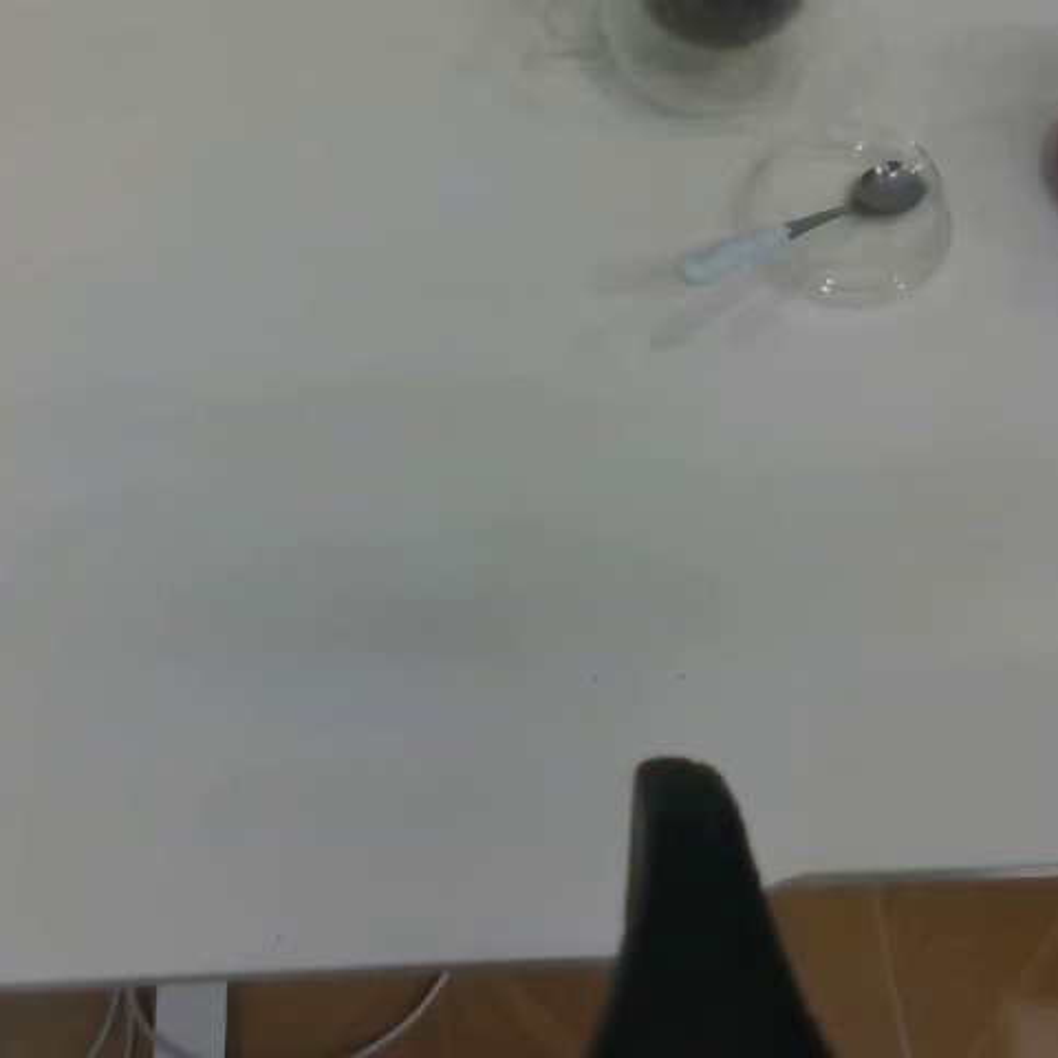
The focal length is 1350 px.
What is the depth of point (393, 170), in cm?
58.3
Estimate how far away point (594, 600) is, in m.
0.50
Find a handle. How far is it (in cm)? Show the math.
Position in the image: (706, 265)
Edges: (681, 273), (790, 237)
Size in pixels = √((790 − 681)² + (273 − 237)²) = 115 px
Physical size ≈ 4.8 cm
Distance = focal length × physical size / size in pixels = 1350 × 4.8 / 115 = 56.3 cm
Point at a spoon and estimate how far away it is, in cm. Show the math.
Position in the image: (887, 188)
Edges: (691, 283), (918, 176)
Size in pixels = √((918 − 691)² + (283 − 176)²) = 251 px
Physical size ≈ 11.2 cm
Distance = focal length × physical size / size in pixels = 1350 × 11.2 / 251 = 60.2 cm
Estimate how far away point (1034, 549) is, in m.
0.51
